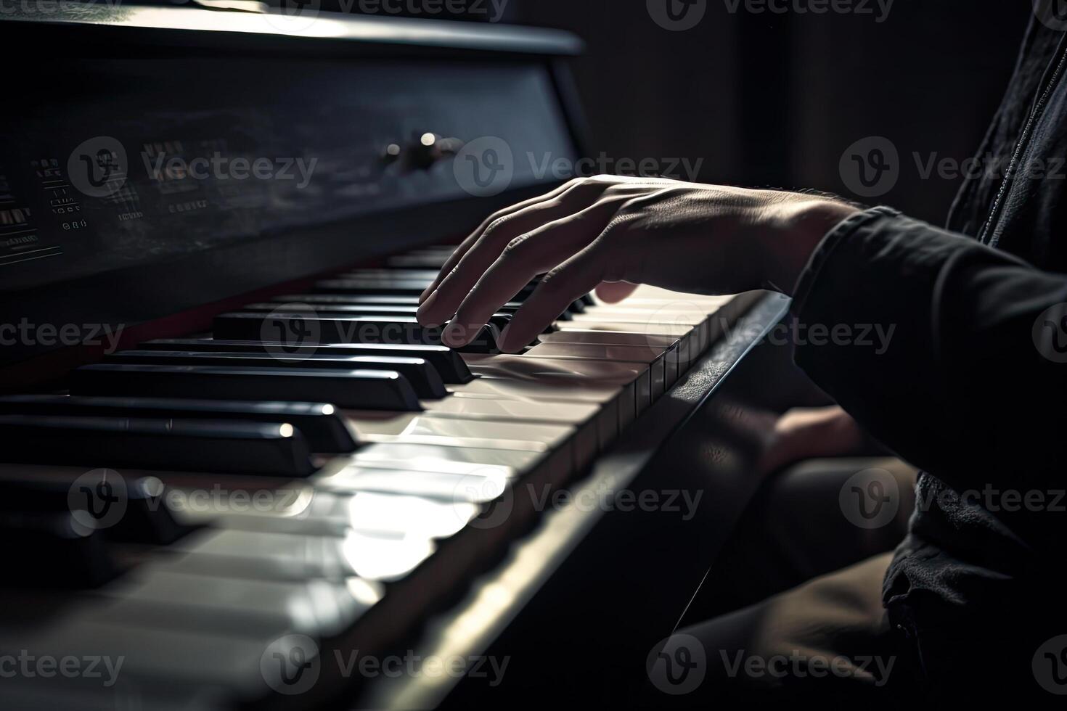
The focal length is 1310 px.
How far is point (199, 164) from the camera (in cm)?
42.1
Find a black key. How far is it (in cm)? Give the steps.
Pixel: (250, 386)
Edges: (74, 376), (413, 392)
Size in the image = √((413 - 74)² + (392 - 376)²) = 339 px
Actual size ≈ 8.8 cm
Depth = focal length × actual size / size in the image = 1310 × 8.8 / 339 = 34.0 cm
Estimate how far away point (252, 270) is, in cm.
43.0
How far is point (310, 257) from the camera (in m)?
0.46
